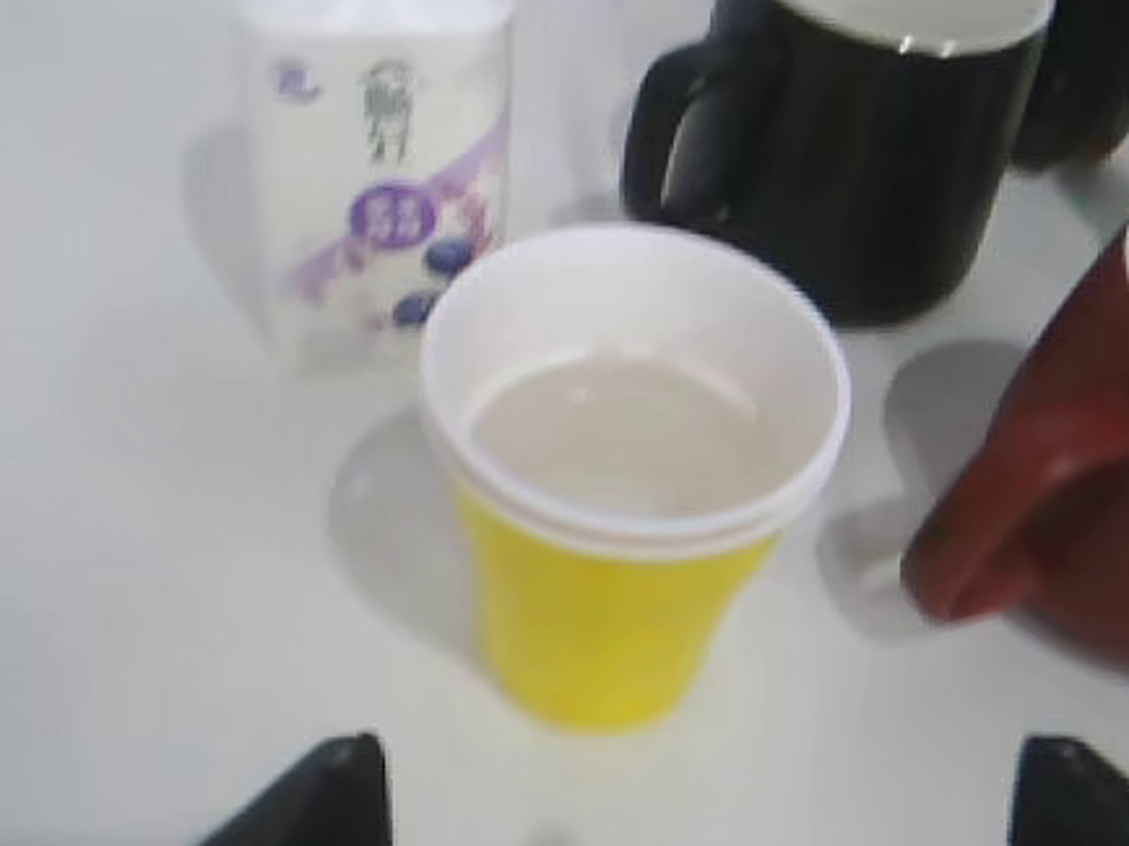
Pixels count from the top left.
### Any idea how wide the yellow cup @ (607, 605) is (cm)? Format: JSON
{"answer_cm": 6.5}

